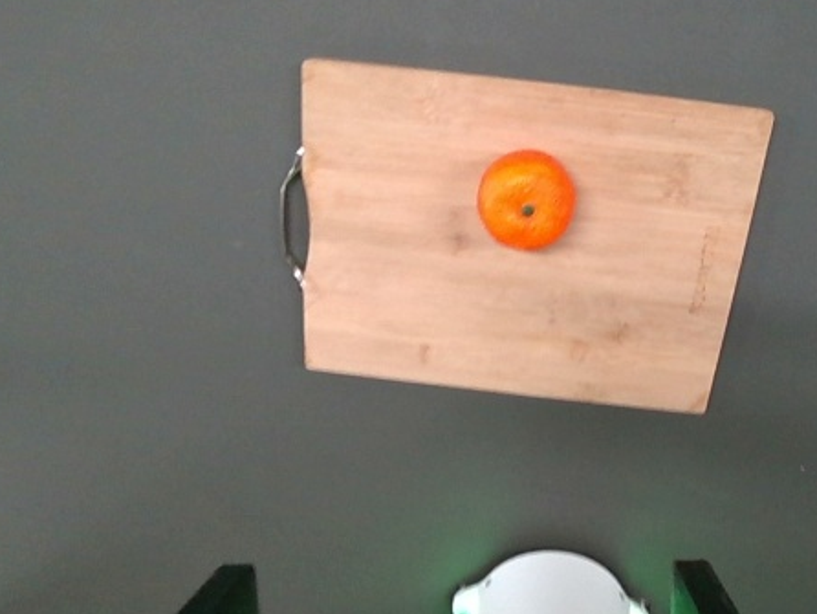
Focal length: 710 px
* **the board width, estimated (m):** 0.33
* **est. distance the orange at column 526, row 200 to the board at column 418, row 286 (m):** 0.13
